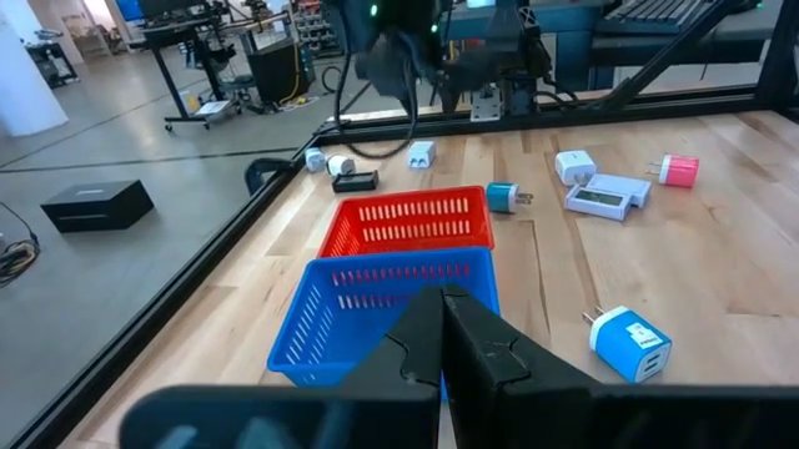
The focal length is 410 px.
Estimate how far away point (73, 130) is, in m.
4.090
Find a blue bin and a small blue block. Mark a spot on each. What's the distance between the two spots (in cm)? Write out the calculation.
Blue bin: at (356, 291), depth: about 35.6 cm
Small blue block: at (628, 342), depth: about 26.3 cm
Gap in the image plane: about 19.0 cm
Depth gap = 35.6 - 26.3 = 9.3 cm
Straight-line distance = sqrt(gap in the image plane^2 + depth gap^2) = sqrt(19.0^2 + 9.3^2) = 21.2 cm
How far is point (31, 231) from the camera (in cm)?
246.3
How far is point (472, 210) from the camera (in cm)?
42.2
